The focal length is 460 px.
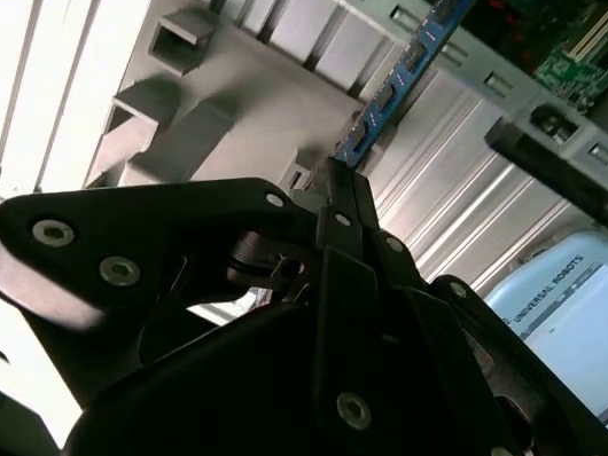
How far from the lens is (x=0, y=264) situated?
0.231ft

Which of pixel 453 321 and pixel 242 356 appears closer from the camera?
pixel 242 356

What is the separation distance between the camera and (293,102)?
1.153 feet

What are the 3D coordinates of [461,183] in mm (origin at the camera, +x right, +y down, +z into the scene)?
(131, -37, 376)

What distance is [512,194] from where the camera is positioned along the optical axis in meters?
0.375

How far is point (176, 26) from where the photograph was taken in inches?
11.58

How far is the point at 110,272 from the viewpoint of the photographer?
74 mm

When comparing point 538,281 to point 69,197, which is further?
point 538,281

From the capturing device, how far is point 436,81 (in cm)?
33.5

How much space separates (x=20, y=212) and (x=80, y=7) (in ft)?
1.078

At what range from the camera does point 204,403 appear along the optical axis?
64mm

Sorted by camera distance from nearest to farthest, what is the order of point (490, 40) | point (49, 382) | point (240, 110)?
point (49, 382) < point (490, 40) < point (240, 110)

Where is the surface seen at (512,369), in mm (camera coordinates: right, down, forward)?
(48, 33, 104)

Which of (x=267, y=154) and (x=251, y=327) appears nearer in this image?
(x=251, y=327)

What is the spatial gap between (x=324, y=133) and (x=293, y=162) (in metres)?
0.034

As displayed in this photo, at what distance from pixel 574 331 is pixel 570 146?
29.2 cm

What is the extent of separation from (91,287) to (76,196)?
23 mm

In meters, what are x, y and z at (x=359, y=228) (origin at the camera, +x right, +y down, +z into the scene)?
(0.015, 0.000, 0.126)

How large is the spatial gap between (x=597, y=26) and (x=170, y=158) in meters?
0.279

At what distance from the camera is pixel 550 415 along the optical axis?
9.5 cm

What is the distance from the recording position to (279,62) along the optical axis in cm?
33.6

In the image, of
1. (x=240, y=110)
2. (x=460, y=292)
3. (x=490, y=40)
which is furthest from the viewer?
(x=240, y=110)

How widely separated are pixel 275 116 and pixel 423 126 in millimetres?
116
